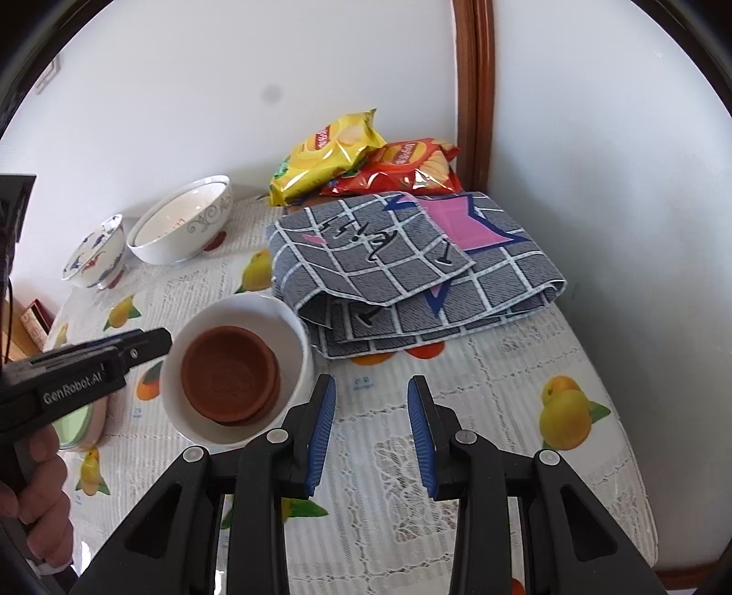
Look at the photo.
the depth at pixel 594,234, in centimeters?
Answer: ~28.1 centimeters
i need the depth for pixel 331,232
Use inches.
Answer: ~11.3 inches
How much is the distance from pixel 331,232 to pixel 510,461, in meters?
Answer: ~0.267 meters
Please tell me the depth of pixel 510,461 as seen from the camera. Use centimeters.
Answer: ~6.7 centimeters
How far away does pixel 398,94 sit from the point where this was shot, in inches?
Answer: ~15.6 inches
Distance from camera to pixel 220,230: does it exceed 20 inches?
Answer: no
